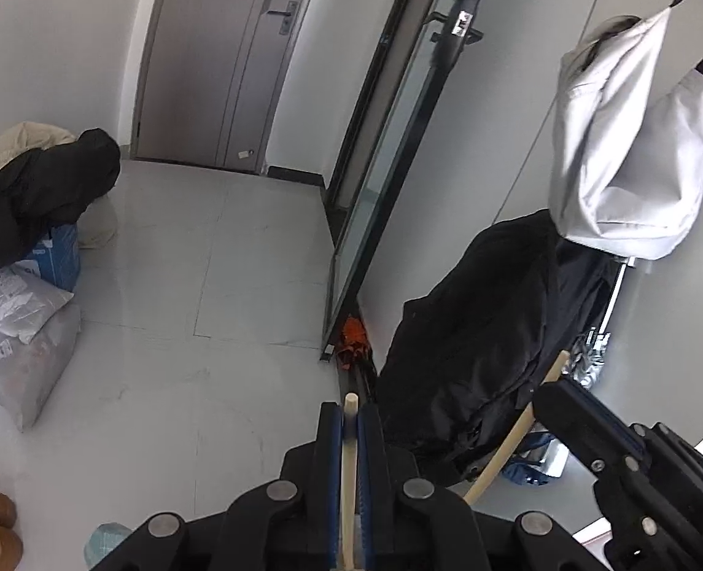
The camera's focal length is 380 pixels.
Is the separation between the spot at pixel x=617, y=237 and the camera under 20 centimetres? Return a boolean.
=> False
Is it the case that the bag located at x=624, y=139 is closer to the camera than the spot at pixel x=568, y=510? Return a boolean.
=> True
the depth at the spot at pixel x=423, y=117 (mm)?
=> The spot at pixel x=423, y=117 appears at a camera distance of 729 millimetres.
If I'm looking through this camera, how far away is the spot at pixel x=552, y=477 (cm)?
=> The spot at pixel x=552, y=477 lies at roughly 43 centimetres from the camera.
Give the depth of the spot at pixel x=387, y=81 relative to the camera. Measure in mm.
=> The spot at pixel x=387, y=81 lies at roughly 1633 millimetres from the camera.
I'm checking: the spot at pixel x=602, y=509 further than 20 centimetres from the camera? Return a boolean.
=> False
